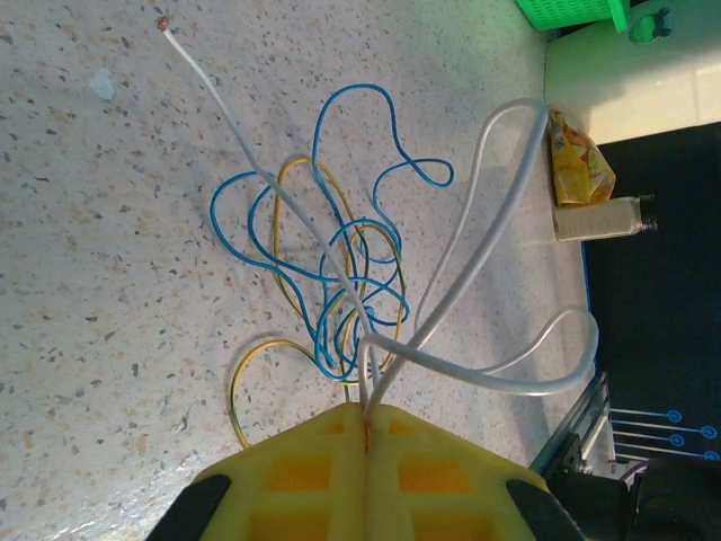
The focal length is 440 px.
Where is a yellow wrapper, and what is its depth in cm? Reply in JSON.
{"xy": [584, 179], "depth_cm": 49.7}
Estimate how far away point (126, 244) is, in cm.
14.6
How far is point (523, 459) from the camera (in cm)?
40.5
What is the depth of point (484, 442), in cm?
34.4
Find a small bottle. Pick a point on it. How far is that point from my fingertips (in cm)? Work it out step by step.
Where the fingertips would meet: at (366, 431), depth ≈ 9.3 cm
Small bottle: at (622, 216), depth ≈ 49.1 cm
Forward = object depth − fingertip depth = 49.1 − 9.3 = 39.8 cm
Right of the fingertips ≈ 29.5 cm
Down from the fingertips ≈ -9.4 cm
Distance = √(forward² + right² + down²) = √(39.8² + 29.5² + (-9.4)²) = 50.4 cm
